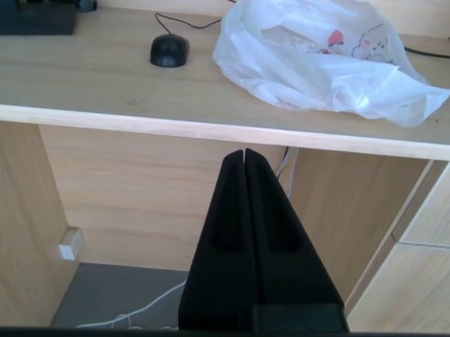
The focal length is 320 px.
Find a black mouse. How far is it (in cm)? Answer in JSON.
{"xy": [169, 45], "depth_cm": 42.5}
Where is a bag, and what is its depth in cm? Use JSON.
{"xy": [302, 64], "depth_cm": 30.7}
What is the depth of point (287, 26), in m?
0.516
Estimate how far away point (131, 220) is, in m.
1.074
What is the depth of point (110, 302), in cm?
112.1
